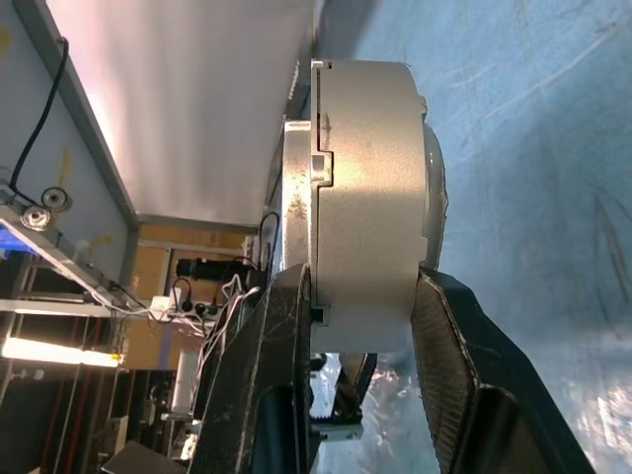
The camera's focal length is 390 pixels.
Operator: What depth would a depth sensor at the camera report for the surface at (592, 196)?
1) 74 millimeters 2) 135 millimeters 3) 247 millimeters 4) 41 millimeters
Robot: 2) 135 millimeters
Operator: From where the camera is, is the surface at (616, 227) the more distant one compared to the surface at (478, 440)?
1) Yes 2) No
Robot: 1) Yes
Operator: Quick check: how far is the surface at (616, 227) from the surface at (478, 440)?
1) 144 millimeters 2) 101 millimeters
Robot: 2) 101 millimeters
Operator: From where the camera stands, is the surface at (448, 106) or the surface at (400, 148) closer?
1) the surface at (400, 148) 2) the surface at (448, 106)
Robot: 1) the surface at (400, 148)
